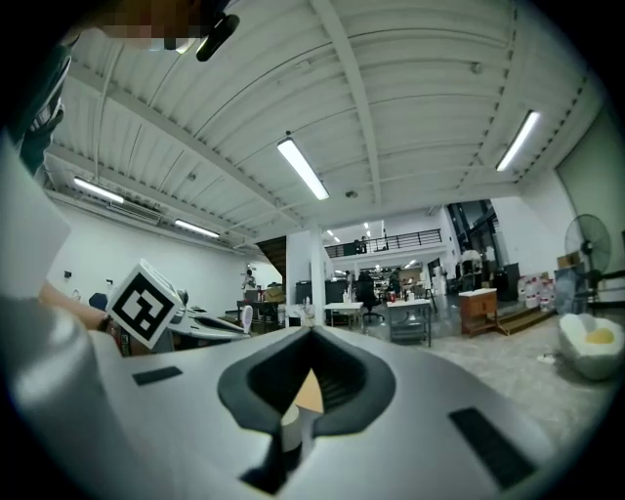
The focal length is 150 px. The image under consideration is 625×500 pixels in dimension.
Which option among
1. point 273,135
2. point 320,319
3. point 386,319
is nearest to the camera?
point 273,135

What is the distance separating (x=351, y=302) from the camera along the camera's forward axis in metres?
2.91

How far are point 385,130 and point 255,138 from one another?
1606 mm

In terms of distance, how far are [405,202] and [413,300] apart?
78.14 inches

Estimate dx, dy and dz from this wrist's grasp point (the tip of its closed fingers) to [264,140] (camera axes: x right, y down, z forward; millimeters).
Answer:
(-618, -1450, 1435)

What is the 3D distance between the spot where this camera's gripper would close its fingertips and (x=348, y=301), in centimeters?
301.7

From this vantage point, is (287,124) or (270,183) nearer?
(287,124)

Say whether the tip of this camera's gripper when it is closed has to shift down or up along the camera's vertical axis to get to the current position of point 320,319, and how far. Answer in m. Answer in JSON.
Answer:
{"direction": "down", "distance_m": 1.372}

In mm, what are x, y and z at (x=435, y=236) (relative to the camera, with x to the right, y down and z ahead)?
(3956, -478, 4021)

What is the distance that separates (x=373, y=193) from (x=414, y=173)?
89.2 cm

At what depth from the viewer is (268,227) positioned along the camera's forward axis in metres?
4.04

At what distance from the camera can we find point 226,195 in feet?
8.38

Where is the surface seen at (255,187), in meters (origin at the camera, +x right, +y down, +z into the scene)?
(-0.987, -1.086, 2.273)

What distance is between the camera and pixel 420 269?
443.9 centimetres

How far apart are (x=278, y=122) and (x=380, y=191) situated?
6.395 feet

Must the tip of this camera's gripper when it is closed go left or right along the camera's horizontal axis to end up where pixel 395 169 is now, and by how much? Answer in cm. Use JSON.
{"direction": "right", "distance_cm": 135.3}

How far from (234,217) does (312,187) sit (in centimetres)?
238.2

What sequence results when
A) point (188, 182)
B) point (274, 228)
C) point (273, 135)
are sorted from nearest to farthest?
point (273, 135), point (188, 182), point (274, 228)

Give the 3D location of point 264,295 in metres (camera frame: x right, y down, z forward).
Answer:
(-1.294, 1.145, 3.638)

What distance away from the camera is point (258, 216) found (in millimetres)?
3115

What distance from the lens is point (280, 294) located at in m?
3.84

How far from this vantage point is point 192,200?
250.8cm

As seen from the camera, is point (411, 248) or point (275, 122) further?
point (411, 248)

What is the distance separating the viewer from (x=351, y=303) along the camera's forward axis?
2882 millimetres

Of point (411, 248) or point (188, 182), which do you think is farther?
point (411, 248)

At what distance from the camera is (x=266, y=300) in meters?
3.58

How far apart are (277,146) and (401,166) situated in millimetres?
1918
